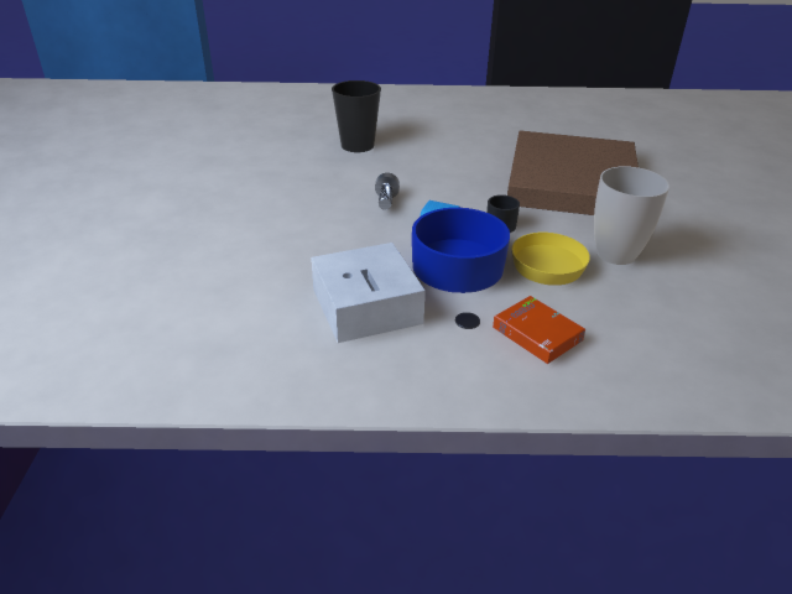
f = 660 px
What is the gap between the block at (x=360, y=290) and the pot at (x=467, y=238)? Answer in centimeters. 2.1
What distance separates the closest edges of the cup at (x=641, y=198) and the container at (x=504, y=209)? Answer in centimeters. 8.5
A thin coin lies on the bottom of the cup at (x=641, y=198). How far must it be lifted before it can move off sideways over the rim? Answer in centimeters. 8.2
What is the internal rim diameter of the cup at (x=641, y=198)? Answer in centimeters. 6.6
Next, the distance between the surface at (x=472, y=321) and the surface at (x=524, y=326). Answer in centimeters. 5.2
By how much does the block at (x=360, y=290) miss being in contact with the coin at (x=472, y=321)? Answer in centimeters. 3.1
